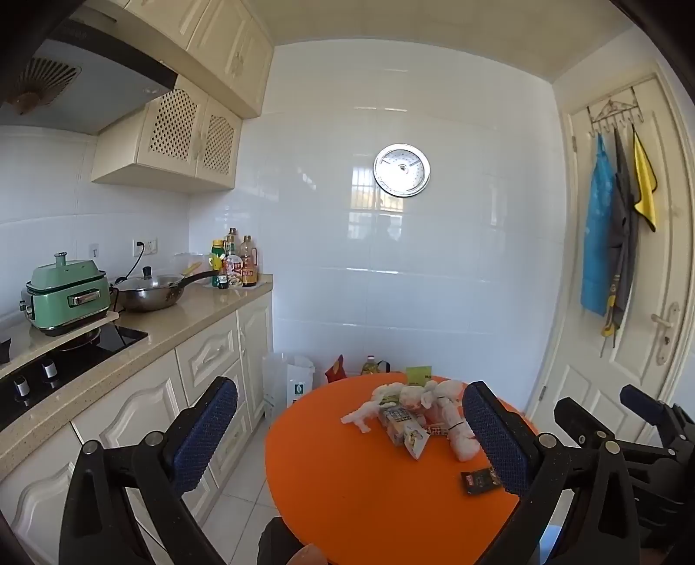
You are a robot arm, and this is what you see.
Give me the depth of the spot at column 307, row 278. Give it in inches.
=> I'd estimate 58.1 inches.
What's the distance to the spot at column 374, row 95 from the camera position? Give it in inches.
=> 46.4 inches, roughly.
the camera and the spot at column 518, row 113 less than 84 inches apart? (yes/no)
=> Yes
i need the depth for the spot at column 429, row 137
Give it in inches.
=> It's roughly 46.5 inches from the lens.
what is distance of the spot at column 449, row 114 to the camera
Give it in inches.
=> 44.3 inches, roughly.
